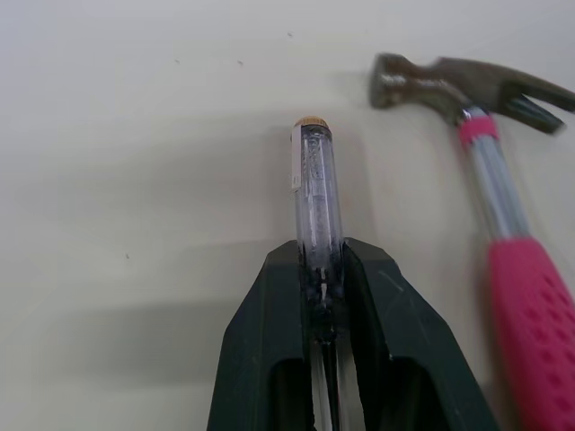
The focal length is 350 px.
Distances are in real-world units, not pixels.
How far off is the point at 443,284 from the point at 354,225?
0.102 feet

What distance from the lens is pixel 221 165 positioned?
11.5 cm

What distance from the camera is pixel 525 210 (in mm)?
111

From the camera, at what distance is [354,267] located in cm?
7.9

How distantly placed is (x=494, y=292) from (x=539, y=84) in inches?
3.20

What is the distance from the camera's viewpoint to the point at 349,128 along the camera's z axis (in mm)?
124

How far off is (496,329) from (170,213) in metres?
0.099

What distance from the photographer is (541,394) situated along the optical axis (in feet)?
0.269

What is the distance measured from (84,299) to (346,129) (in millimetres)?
97

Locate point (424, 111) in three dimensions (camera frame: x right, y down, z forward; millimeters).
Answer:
(49, -38, 129)

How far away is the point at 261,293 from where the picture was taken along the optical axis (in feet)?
0.235

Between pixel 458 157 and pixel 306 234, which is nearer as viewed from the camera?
pixel 306 234

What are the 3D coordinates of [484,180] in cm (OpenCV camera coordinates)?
(6.2, -1.2, 11.1)

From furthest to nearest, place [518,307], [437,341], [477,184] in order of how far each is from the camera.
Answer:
[477,184] → [518,307] → [437,341]

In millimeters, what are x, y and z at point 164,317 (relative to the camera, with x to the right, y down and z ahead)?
(-34, 27, 95)

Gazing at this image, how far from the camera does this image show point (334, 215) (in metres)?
0.097

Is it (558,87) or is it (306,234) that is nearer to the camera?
(306,234)

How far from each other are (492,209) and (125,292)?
0.110 m

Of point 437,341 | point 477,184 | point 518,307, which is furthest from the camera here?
point 477,184

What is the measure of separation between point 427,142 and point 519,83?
0.132ft

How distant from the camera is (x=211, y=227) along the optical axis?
107mm

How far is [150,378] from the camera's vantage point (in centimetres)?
8.7

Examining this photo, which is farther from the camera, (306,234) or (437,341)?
(306,234)
